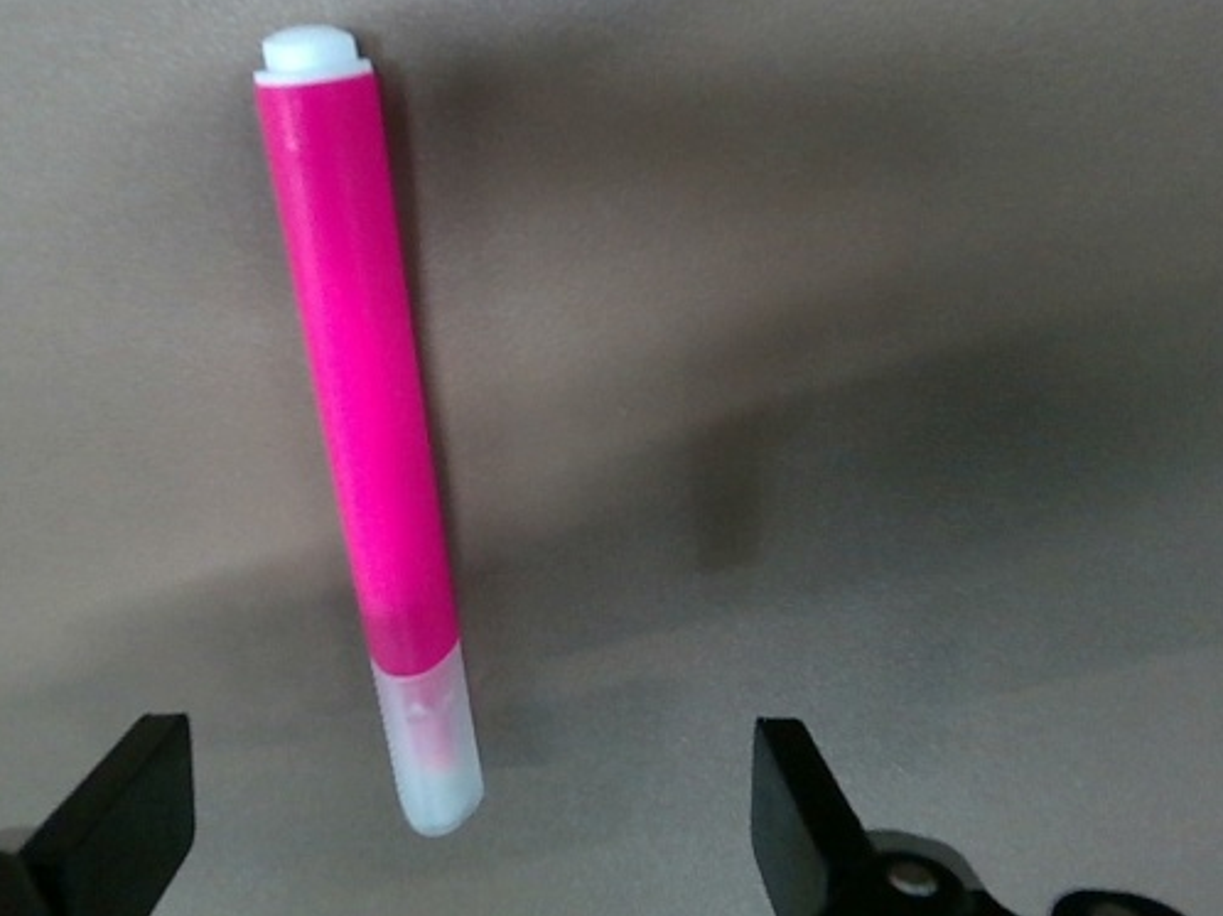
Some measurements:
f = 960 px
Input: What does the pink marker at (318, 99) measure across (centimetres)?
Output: 1.5 centimeters.
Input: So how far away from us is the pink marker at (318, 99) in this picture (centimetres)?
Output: 11.8 centimeters.
